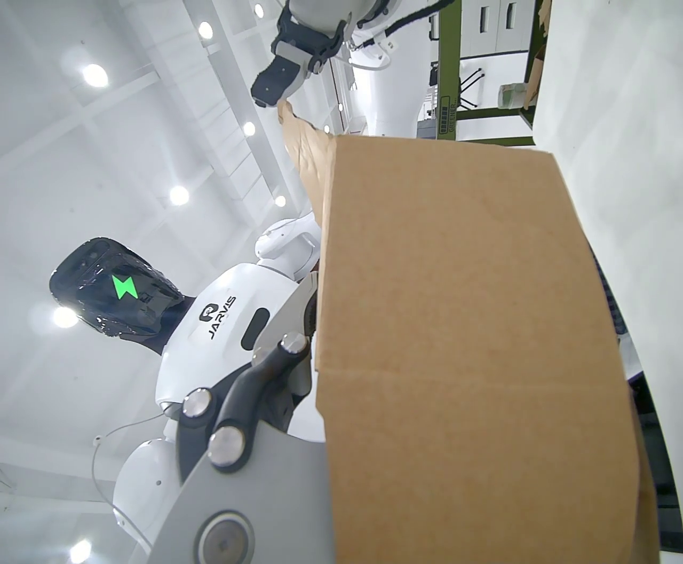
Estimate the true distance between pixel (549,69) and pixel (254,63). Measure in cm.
about 554 cm
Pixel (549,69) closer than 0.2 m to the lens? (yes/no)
no
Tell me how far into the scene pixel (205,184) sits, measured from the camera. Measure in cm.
about 430 cm
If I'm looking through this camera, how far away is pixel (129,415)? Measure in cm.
about 330 cm
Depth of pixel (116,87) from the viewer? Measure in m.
about 3.17 m
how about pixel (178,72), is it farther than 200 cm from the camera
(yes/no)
yes
